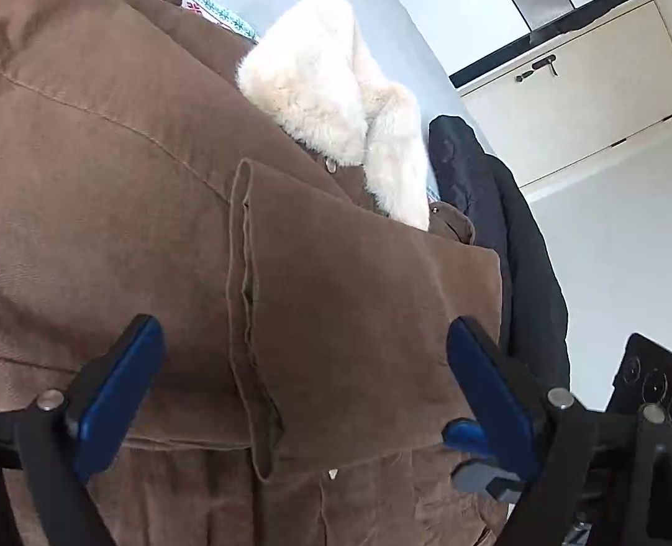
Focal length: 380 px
Q1. How much farther into the scene does point (363, 89) lie than point (286, 440), in centimetres?
A1. 17.8 centimeters

Q2. camera-to-point (518, 136) minus camera-to-point (249, 16), in centimetres?
A2. 196.8 centimeters

Q3. I'm wondering how far point (363, 89) is from point (518, 136). I need it in centimetres.
A3. 240.2 centimeters

Q4. Depth estimate for point (518, 491), please. I need it in centimetres.
A4. 18.4 centimeters

Q5. Determine the distance from point (286, 440) to point (322, 227). I need it in centimetres.
A5. 11.3 centimeters

Q6. How much distance separates the camera from point (322, 227), in centimetres?
A6. 20.6 centimeters

